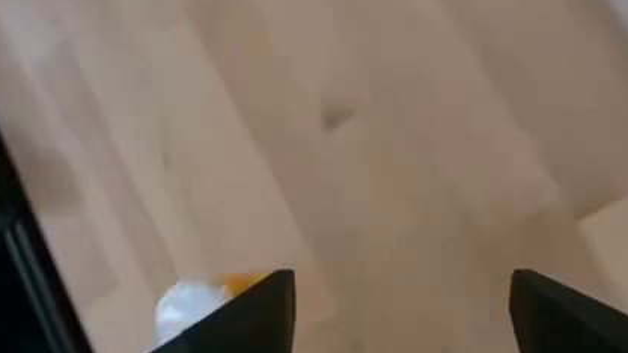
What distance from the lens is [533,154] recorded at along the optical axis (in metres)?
0.248

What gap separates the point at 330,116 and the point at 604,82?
15.0 centimetres

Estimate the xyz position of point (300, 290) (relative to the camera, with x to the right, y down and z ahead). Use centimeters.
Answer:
(-0.7, 6.9, 29.6)

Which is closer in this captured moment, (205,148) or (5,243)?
(205,148)

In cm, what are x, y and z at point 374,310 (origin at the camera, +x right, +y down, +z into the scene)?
(3.5, 7.7, 27.7)

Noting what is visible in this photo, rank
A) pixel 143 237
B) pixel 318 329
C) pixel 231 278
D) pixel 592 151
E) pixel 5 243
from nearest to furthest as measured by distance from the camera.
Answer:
1. pixel 592 151
2. pixel 318 329
3. pixel 231 278
4. pixel 143 237
5. pixel 5 243

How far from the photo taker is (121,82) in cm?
36.2

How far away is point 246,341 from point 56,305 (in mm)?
355

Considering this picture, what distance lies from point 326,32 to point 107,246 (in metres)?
0.213

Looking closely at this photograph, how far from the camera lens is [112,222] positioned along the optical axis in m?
0.358

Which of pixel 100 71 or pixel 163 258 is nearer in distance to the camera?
pixel 163 258

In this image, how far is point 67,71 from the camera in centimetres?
38.4

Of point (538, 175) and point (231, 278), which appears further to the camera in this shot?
point (231, 278)

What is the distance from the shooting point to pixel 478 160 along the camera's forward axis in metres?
0.259

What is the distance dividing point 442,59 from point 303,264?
0.144 metres

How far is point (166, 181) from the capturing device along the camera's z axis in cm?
34.1

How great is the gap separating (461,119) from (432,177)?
3.5cm

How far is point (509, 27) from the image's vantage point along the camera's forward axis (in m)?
0.257

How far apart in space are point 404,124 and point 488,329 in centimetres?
12.2

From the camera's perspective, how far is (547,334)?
0.277 ft

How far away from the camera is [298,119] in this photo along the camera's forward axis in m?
0.304

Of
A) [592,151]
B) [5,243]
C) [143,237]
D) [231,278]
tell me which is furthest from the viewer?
[5,243]

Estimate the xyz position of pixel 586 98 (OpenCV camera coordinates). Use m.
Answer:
(0.140, -0.040, 0.239)
